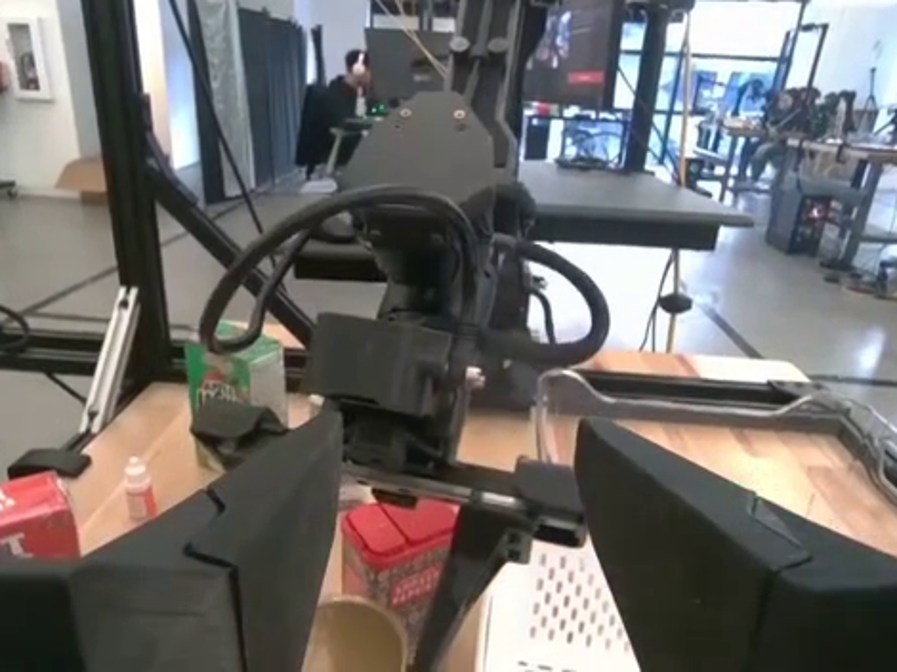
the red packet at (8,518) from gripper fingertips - 28.3 cm.
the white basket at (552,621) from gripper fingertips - 31.1 cm.
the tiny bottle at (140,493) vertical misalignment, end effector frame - Down: 22.0 cm.
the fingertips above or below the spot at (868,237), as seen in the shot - Below.
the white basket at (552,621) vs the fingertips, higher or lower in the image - Lower.
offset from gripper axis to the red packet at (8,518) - Left: 20.4 cm and down: 13.1 cm.
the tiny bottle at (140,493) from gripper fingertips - 42.6 cm.
